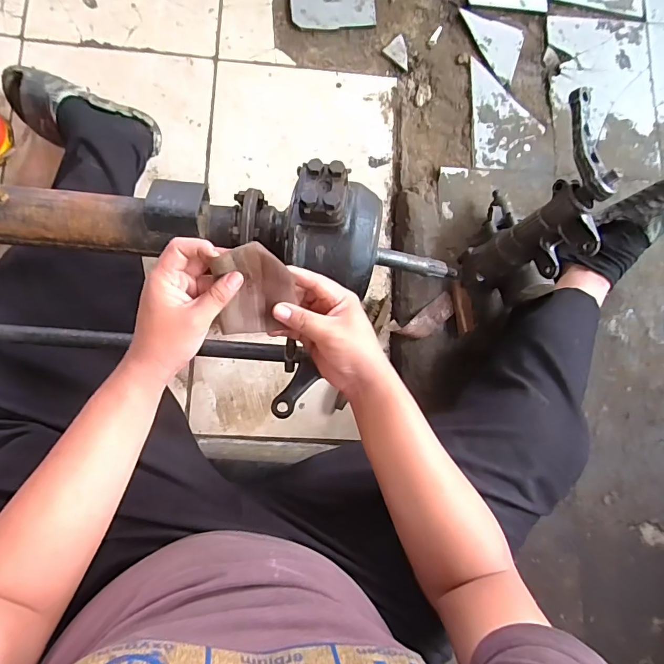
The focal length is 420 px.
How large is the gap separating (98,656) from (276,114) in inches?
36.48

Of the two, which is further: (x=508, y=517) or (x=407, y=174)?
(x=407, y=174)

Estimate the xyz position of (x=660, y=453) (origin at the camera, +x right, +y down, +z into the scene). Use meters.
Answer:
(0.675, 0.250, 0.862)

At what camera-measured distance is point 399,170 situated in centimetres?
90.0

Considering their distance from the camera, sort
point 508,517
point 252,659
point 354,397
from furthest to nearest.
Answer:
point 508,517 → point 354,397 → point 252,659

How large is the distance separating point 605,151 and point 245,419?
3.208ft

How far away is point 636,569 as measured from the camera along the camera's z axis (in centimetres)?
82.5

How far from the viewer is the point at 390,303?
2.782 ft

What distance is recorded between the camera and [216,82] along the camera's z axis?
896 mm

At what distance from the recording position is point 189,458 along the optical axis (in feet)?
1.72

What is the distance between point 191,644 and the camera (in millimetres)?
294

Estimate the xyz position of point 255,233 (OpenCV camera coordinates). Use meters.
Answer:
(-0.094, -0.121, 0.514)

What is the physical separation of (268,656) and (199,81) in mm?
1000

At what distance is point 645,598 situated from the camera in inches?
32.02

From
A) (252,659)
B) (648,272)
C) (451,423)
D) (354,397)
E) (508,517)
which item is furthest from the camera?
(648,272)

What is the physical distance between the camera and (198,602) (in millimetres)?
327

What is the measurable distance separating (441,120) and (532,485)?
77.4 cm

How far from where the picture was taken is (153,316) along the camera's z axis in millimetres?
394

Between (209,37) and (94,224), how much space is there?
2.062 feet

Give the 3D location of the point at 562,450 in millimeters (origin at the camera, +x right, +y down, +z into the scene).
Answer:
(300, 154, 545)

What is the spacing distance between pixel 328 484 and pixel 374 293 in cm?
43.8

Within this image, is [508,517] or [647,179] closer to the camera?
[508,517]
